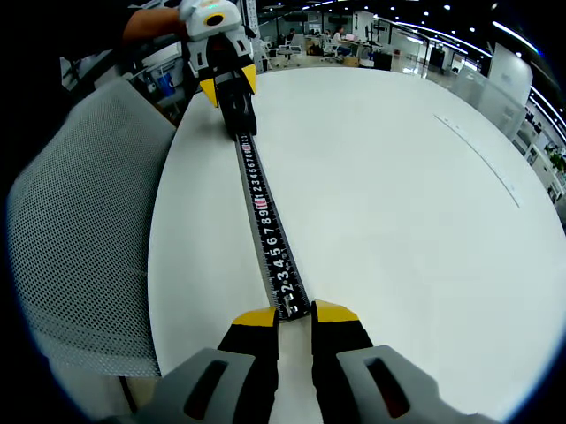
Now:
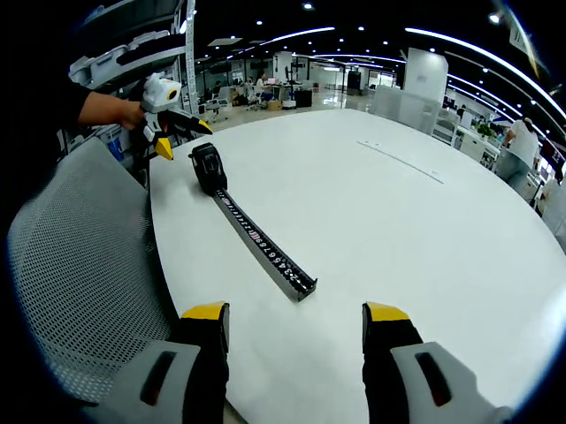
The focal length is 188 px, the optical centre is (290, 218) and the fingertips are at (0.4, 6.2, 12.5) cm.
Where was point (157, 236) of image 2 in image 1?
[161, 182]
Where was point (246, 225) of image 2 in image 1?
[256, 186]
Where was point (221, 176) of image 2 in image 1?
[249, 117]
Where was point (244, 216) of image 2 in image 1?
[260, 173]
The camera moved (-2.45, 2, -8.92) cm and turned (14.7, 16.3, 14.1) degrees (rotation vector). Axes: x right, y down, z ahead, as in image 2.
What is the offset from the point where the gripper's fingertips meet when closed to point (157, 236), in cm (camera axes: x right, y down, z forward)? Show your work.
In image 1: (161, 182)
Lens distortion: significant, but it mostly cancels in the depth
With the camera's turn undone = (161, 182) rotated by (-14.7, -16.3, -14.1) degrees = (58, 278)
Disparity in x = 58 - 157 = -99 px
Pixels from centre = 58 - 290 = -232 px
Depth = (focal length · move right - pixels from centre · move ahead) / disparity = (188 · (-2.45) - (-232) · (-8.92)) / (-99) = (-460.6 - 2069.44) / (-99) = -2530.04 / (-99) = 25.6 cm
Right of the camera ≈ -22.1 cm
Down from the camera ≈ 3.1 cm
Offset = (right, down, depth) - fingertips = (-22.1, 3.1, 25.6) - (0.4, 6.2, 12.5) = (-22.5, -3.1, 13.1) cm
Between the fingers? no
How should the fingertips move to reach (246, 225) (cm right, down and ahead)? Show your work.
In image 1: (256, 186)
Lens distortion: small
With the camera's turn undone = (256, 186) rotated by (-14.7, -16.3, -14.1) degrees = (195, 251)
Disparity in x = 195 - 246 = -51 px
Pixels from centre = 195 - 290 = -95 px
Depth = (focal length · move right - pixels from centre · move ahead) / disparity = (188 · (-2.45) - (-95) · (-8.92)) / (-51) = (-460.6 - 847.4) / (-51) = -1308 / (-51) = 25.6 cm
Right of the camera ≈ -6.2 cm
Down from the camera ≈ 1.1 cm
Offset = (right, down, depth) - fingertips = (-6.2, 1.1, 25.6) - (0.4, 6.2, 12.5) = (-6.6, -5.1, 13.1) cm
Between the fingers? no
